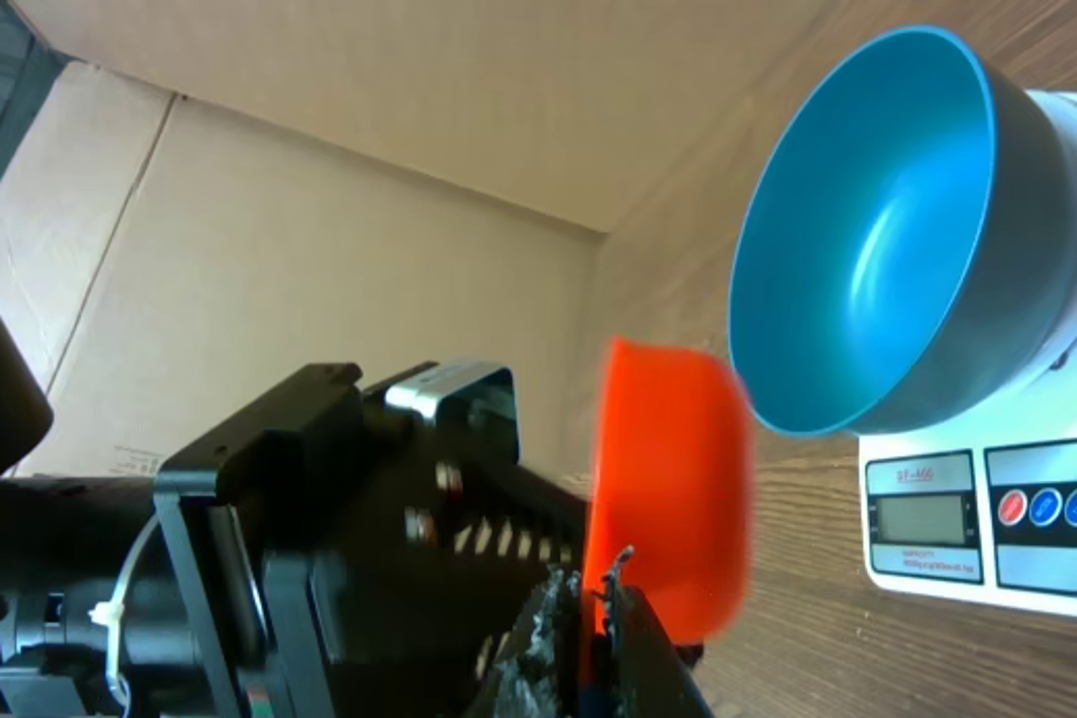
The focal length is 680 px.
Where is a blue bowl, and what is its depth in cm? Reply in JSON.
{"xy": [905, 268], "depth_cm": 32.7}
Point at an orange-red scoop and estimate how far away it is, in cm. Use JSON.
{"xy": [675, 478], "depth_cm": 11.4}
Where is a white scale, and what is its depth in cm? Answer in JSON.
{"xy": [1038, 499], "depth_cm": 25.6}
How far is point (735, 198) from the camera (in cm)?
62.0
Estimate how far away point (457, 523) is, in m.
0.15
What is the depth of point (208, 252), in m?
0.90
